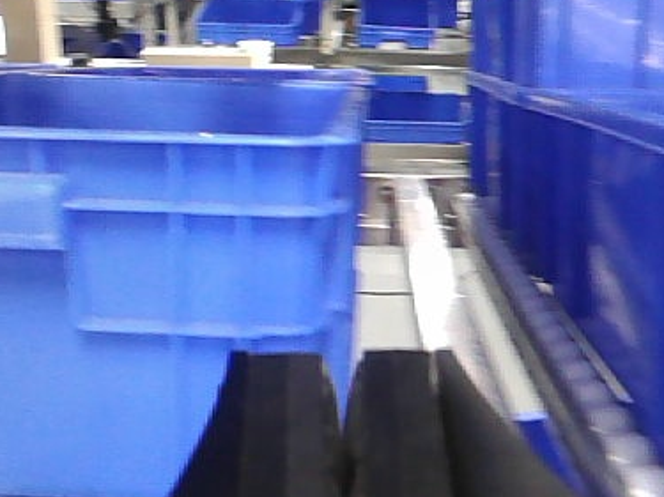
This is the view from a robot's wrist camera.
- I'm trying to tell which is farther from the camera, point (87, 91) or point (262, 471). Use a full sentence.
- Comparing point (87, 91) with point (262, 471), the object at greater depth is point (87, 91).
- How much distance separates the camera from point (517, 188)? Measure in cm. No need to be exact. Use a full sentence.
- The distance from the camera to point (517, 188) is 78 centimeters.
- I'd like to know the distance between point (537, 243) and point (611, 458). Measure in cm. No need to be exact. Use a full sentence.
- In the real scene, point (537, 243) and point (611, 458) are separated by 27 centimeters, point to point.
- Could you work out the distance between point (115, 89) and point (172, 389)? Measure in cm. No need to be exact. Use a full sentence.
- The straight-line distance between point (115, 89) and point (172, 389) is 44 centimeters.
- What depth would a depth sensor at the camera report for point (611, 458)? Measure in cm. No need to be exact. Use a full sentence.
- Point (611, 458) lies at roughly 46 centimeters from the camera.
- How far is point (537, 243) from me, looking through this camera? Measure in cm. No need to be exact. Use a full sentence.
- The picture puts point (537, 243) at a depth of 71 centimeters.
